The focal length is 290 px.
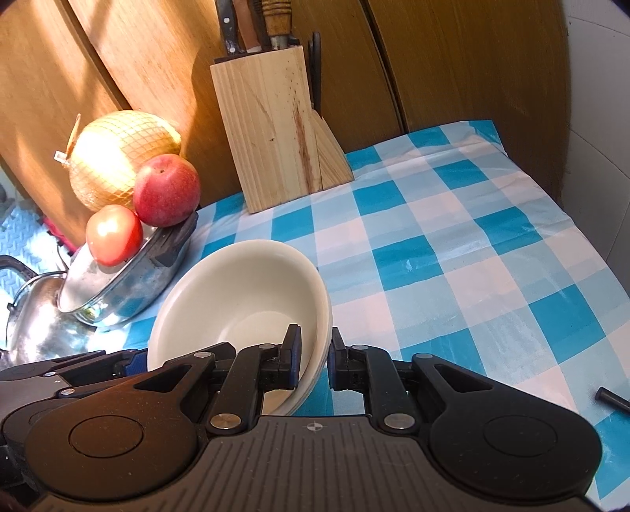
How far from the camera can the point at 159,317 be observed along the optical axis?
158 millimetres

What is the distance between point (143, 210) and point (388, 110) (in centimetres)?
36.6

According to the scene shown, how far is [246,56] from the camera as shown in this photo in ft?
0.875

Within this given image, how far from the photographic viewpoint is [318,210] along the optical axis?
1.201ft

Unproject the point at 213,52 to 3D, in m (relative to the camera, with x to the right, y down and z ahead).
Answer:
(-0.139, -0.294, 0.307)

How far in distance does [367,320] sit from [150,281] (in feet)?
0.869

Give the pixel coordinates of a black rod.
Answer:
[612,398]

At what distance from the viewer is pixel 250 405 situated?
0.203ft

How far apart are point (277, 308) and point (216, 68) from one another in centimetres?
28.6

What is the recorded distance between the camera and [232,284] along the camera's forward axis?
0.175 metres

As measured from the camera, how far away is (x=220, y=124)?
39.1 centimetres

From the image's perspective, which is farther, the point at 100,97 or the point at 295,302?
the point at 100,97

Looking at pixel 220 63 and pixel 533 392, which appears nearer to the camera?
pixel 533 392

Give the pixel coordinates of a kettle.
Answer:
(35, 315)

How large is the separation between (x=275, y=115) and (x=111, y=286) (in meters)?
0.281

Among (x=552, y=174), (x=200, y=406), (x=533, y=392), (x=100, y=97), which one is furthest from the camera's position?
(x=552, y=174)

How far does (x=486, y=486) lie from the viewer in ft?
0.109

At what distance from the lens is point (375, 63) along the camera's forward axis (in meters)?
0.338

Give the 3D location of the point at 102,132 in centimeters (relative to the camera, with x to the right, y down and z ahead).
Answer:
(-25.7, -16.3, 26.2)
